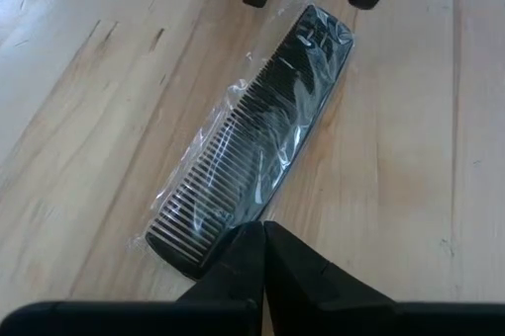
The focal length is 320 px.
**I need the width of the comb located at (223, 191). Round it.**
Best guess: 3 cm.

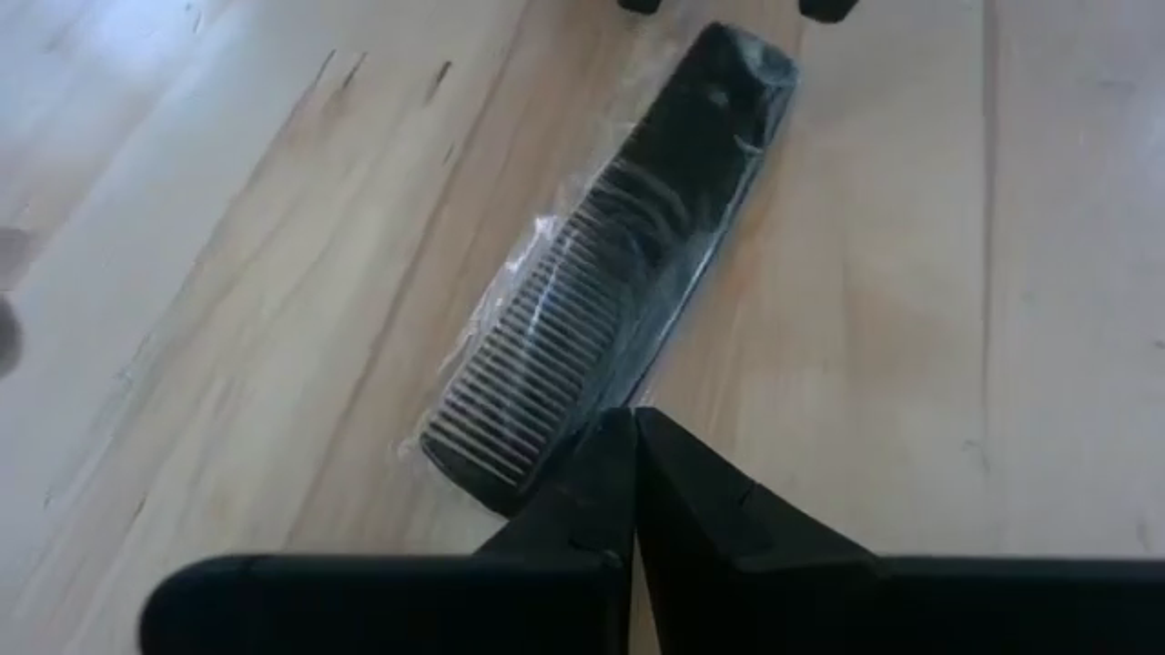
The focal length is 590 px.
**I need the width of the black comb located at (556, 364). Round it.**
Best guess: 3 cm.

